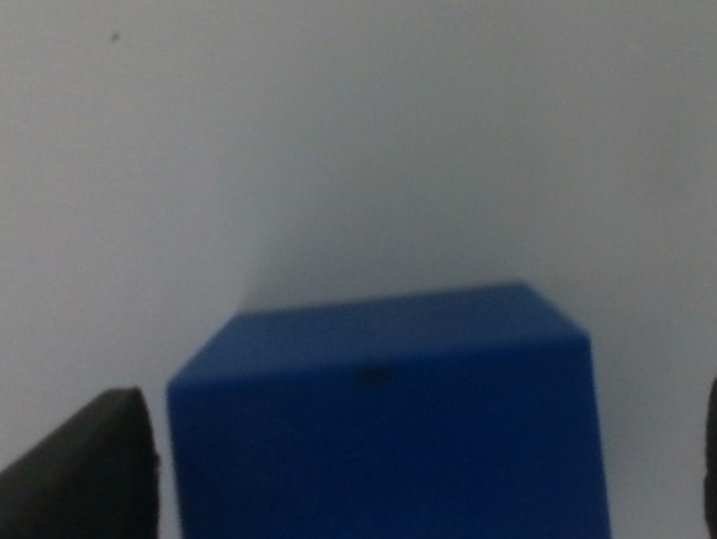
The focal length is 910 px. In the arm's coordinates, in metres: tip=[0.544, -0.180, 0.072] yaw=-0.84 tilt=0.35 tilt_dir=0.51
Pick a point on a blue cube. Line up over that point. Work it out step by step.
Blue cube: pixel (385, 431)
Where the gripper would land: (439, 449)
Error right in the picture ~ -0.007 m
Error up in the picture ~ 0.002 m
Picture right, in the arm's axes = (cos(yaw), sin(yaw)) = (cos(-0.84), sin(-0.84)) = (0.667, -0.745)
Picture up, in the arm's axes = (-sin(yaw), cos(yaw)) = (0.745, 0.667)
Move = error right * picture right + error up * picture up = -0.007 * (0.667, -0.745) + 0.002 * (0.745, 0.667) = (-0.003, 0.007) m
New position = tip + move = (0.544, -0.180) + (-0.003, 0.007) = (0.541, -0.173) m
Length of the move = sqrt((-0.003)**2 + 0.007**2) = 0.008 m
Lined up before moving (within 0.02 m)? 0.008 < 0.02, so yes
